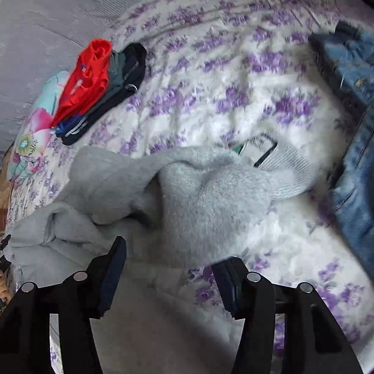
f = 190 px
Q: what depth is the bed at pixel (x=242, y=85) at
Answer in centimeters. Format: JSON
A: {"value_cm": 19.9}
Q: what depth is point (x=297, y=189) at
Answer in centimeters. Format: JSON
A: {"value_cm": 12.8}
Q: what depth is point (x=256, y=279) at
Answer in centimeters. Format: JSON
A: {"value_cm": 7.4}
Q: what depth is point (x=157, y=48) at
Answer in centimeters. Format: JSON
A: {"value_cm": 35.1}
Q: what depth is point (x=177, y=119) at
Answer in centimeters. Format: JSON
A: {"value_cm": 23.1}
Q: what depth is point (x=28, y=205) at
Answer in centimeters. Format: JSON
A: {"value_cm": 41.7}
